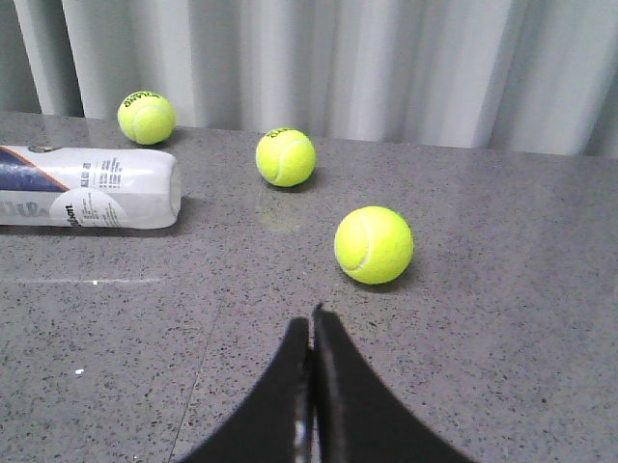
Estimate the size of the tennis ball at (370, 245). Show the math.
True span ≈ 6.5 cm
Opposite edges: (334, 245), (413, 245)
Apparent span = 413 - 334 = 79 px
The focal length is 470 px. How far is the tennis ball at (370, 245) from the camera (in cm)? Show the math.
Distance = focal length · true span / apparent span = 470 · 6.5 / 79 = 38.7 cm
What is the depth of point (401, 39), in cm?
61.0
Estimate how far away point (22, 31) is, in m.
0.631
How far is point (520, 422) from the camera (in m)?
0.307
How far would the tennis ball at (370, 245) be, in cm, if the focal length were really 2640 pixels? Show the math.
Distance = focal length · true span / apparent span = 2640 · 6.5 / 79 = 217.2 cm
